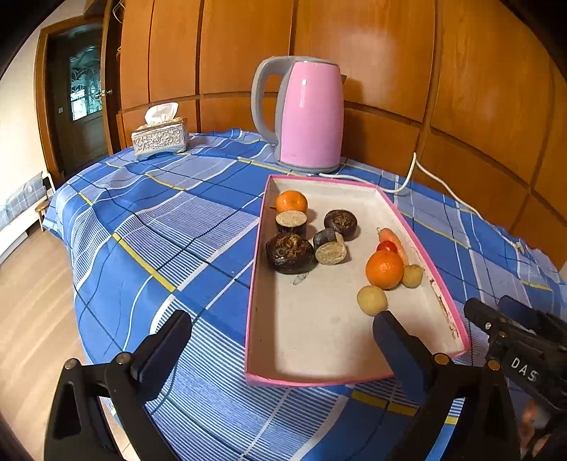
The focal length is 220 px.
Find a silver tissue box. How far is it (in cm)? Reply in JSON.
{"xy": [164, 136], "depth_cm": 50.6}
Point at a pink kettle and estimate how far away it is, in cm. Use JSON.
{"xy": [310, 106], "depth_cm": 34.0}
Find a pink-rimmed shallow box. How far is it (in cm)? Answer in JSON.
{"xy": [308, 332], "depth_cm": 17.0}
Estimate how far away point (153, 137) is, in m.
0.495
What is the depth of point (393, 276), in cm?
19.0
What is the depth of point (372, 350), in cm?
15.7
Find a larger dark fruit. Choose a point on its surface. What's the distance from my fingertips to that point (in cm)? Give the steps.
Where the fingertips would meet: at (281, 303), depth ≈ 13.1 cm
Larger dark fruit: at (290, 253), depth ≈ 20.7 cm
Forward = object depth − fingertip depth = 20.7 − 13.1 = 7.6 cm
Right of the fingertips ≈ 0.9 cm
Down from the fingertips ≈ -2.8 cm
Total distance = √(forward² + right² + down²) = √(7.6² + 0.9² + (-2.8)²) = 8.1 cm
